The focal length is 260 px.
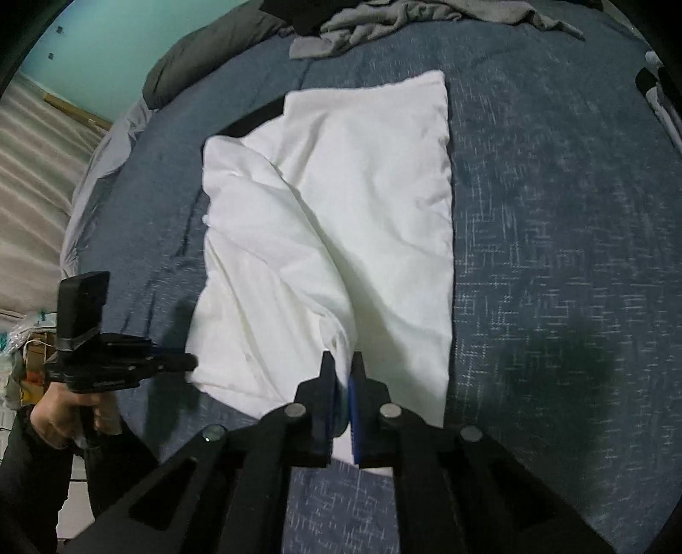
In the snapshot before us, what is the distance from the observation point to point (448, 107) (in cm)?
20.0

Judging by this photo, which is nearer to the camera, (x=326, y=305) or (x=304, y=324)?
(x=326, y=305)

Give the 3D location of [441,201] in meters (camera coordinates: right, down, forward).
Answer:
(0.076, -0.068, 0.176)

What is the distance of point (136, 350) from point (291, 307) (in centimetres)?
17.0

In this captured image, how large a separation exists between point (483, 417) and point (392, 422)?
0.324 feet

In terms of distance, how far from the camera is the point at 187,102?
610 millimetres

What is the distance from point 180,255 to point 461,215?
1.182 ft

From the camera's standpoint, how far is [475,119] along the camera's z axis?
7.27 inches

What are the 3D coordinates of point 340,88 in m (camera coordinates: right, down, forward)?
(0.003, -0.277, 0.276)

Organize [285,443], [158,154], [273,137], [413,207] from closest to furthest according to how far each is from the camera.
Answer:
[285,443], [413,207], [273,137], [158,154]

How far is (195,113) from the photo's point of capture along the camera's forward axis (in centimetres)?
52.0

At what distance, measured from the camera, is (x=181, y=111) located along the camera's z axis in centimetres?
60.3

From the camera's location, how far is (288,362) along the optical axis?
0.187 meters

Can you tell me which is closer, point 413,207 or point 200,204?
point 413,207

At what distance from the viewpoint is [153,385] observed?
11.09 inches

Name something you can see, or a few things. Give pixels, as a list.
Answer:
- dark pillow (204, 64)
- teal wall (93, 46)

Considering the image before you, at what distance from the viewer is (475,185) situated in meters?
0.171

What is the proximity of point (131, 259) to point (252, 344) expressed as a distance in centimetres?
44.4
